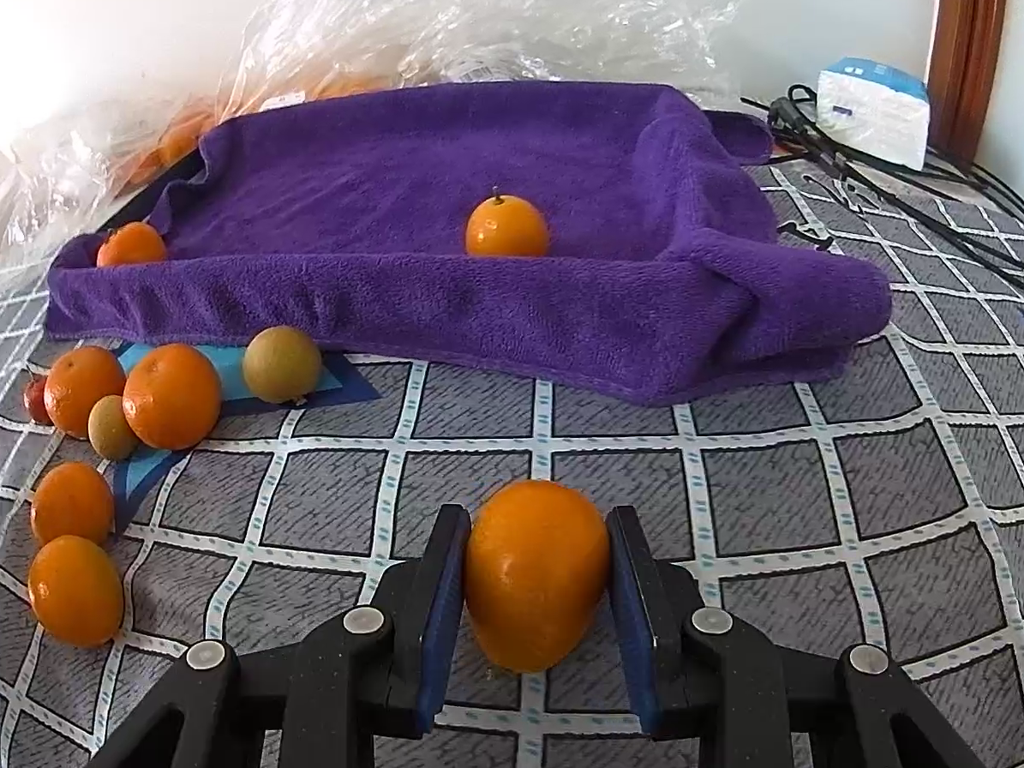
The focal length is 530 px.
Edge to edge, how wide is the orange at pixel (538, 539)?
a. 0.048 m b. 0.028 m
b.
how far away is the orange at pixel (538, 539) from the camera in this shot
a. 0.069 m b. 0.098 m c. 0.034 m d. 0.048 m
b.
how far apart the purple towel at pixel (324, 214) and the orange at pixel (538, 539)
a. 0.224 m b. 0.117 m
a.
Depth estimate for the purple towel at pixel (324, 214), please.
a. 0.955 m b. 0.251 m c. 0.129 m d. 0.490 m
b.
